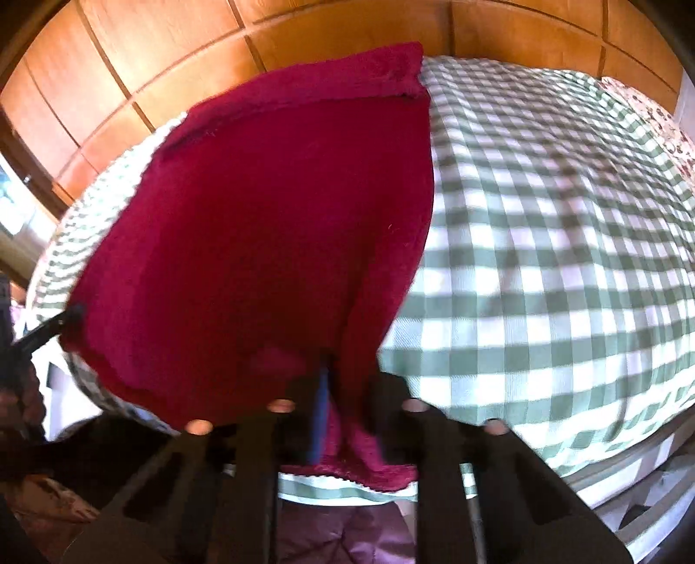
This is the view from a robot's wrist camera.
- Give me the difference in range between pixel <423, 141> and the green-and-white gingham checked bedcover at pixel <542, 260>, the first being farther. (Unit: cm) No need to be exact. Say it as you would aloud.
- seven centimetres
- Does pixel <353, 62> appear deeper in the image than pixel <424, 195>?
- yes
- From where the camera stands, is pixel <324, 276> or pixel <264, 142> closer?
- pixel <324, 276>
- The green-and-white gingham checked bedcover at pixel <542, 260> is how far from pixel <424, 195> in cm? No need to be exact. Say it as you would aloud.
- nine centimetres
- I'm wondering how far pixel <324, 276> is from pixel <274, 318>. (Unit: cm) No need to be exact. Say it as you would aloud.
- four centimetres
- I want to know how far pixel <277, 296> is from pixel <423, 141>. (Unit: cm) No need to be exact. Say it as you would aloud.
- seventeen centimetres
